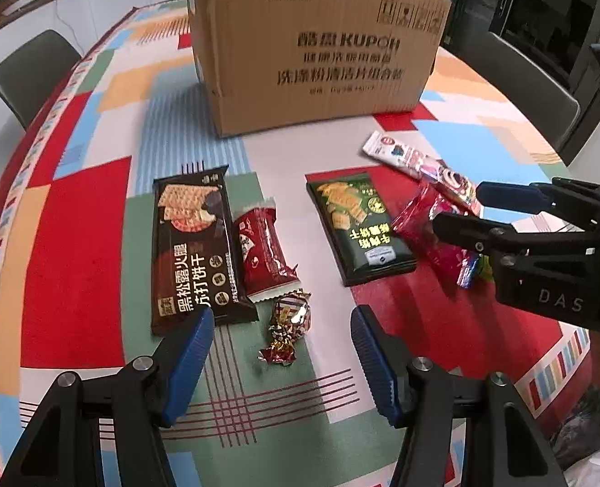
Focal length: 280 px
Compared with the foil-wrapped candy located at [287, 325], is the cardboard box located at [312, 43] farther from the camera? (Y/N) Y
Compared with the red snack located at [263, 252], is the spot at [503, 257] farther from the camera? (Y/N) N
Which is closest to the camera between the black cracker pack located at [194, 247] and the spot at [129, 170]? The black cracker pack located at [194, 247]
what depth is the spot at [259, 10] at Approximately 142 mm
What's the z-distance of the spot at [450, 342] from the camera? Approximately 162 mm
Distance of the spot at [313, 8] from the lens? Approximately 153 mm
